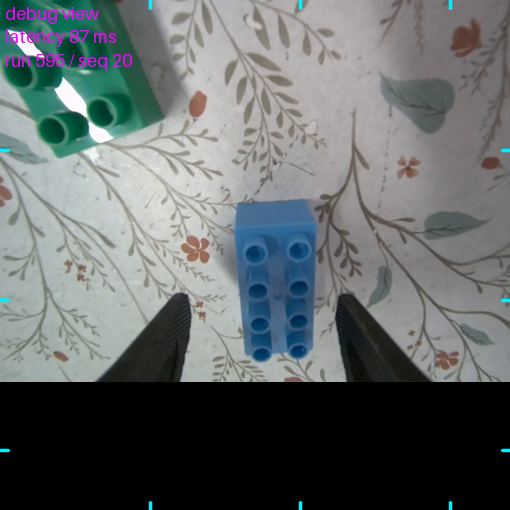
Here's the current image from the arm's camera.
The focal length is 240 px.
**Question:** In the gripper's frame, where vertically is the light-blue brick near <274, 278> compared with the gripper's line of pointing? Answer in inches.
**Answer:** up 0.4 inches

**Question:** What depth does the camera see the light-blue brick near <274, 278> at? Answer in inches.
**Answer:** about 3.8 inches

